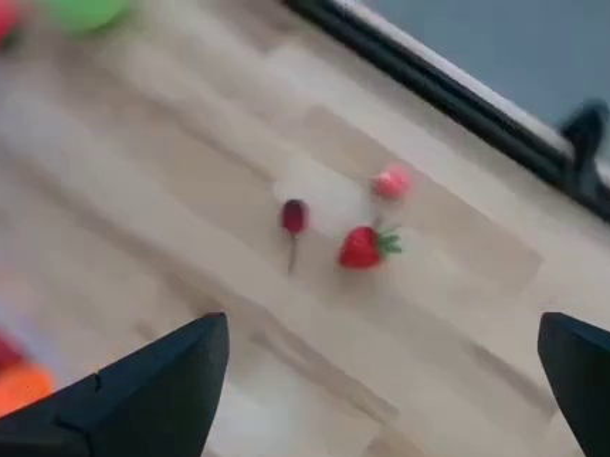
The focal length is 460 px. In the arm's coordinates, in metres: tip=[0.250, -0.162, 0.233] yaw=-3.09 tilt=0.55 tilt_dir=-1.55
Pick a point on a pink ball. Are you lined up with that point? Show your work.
Pink ball: at (390, 180)
Going straight down, the gripper lands at: (363, 341)
Error right in the image ≈ 0.020 m
Error up in the image ≈ 0.118 m
Image right, in the arm's axes = (cos(yaw), sin(yaw)) = (cos(-3.09), sin(-3.09)) = (-0.999, -0.052)
Image up, in the arm's axes = (-sin(yaw), cos(yaw)) = (0.052, -0.999)
Move = error right * image right + error up * image up = 0.020 * (-0.999, -0.052) + 0.118 * (0.052, -0.999) = (-0.014, -0.119) m
Goal = tip + move = (0.250, -0.162) + (-0.014, -0.119) = (0.236, -0.281) m
Length of the move = sqrt((-0.014)^2 + (-0.119)^2) = 0.120 m
Lined up (within 0.02 m)? 0.120 >= 0.02, so no
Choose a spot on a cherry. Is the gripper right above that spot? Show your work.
Cherry: at (292, 217)
Going straight down, the gripper lands at: (363, 341)
Error right in the image ≈ -0.052 m
Error up in the image ≈ 0.090 m
Image right, in the arm's axes = (cos(yaw), sin(yaw)) = (cos(-3.09), sin(-3.09)) = (-0.999, -0.052)
Image up, in the arm's axes = (-sin(yaw), cos(yaw)) = (0.052, -0.999)
Move = error right * image right + error up * image up = -0.052 * (-0.999, -0.052) + 0.090 * (0.052, -0.999) = (0.057, -0.087) m
Goal = tip + move = (0.250, -0.162) + (0.057, -0.087) = (0.307, -0.249) m
Length of the move = sqrt(0.057^2 + (-0.087)^2) = 0.104 m
Lined up (within 0.02 m)? 0.104 >= 0.02, so no
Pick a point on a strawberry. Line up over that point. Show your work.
Strawberry: at (362, 247)
Going straight down, the gripper lands at: (363, 341)
Error right in the image ≈ -0.002 m
Error up in the image ≈ 0.066 m
Image right, in the arm's axes = (cos(yaw), sin(yaw)) = (cos(-3.09), sin(-3.09)) = (-0.999, -0.052)
Image up, in the arm's axes = (-sin(yaw), cos(yaw)) = (0.052, -0.999)
Move = error right * image right + error up * image up = -0.002 * (-0.999, -0.052) + 0.066 * (0.052, -0.999) = (0.005, -0.066) m
Goal = tip + move = (0.250, -0.162) + (0.005, -0.066) = (0.255, -0.228) m
Length of the move = sqrt(0.005^2 + (-0.066)^2) = 0.066 m
Lined up already (within 0.02 m)? 0.066 >= 0.02, so no
